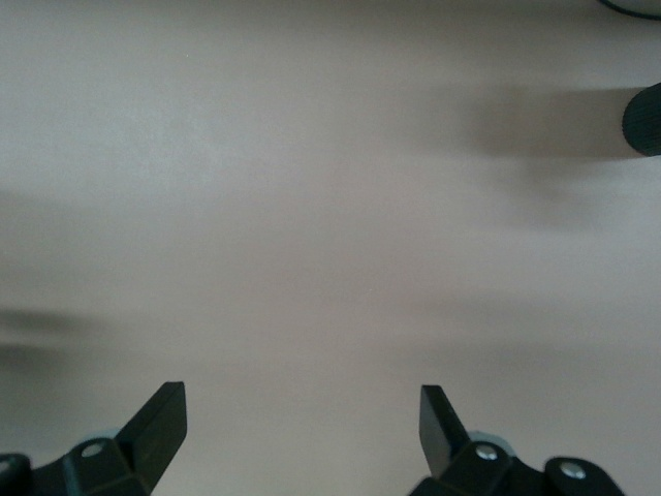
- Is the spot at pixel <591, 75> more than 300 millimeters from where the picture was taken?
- Yep.
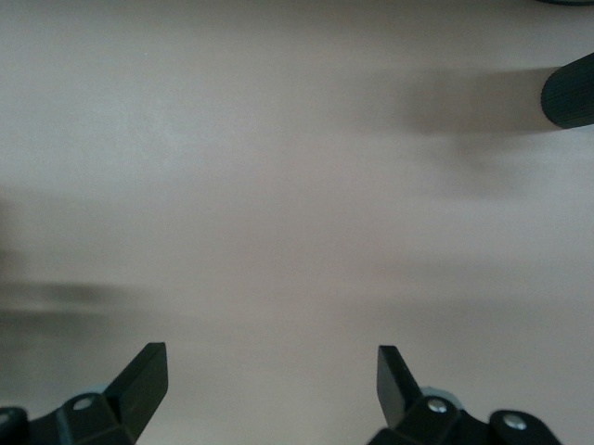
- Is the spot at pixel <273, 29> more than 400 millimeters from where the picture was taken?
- Yep.
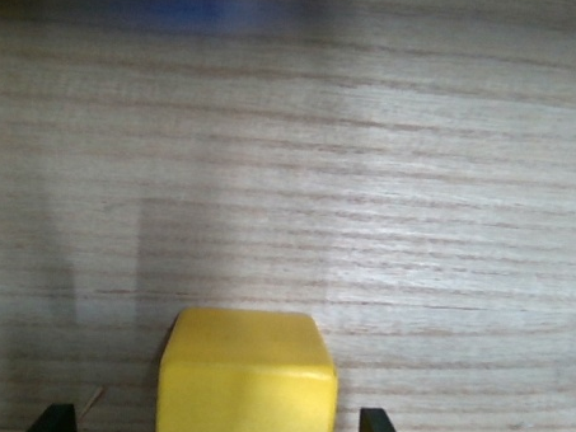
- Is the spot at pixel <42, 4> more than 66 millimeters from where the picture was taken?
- Yep.
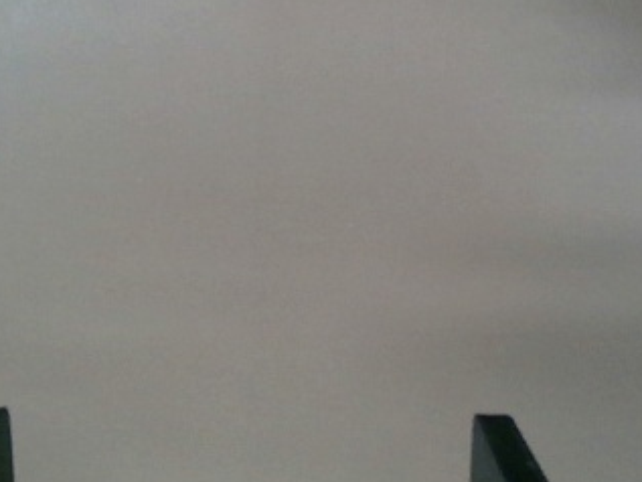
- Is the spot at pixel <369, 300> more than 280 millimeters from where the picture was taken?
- Yep.
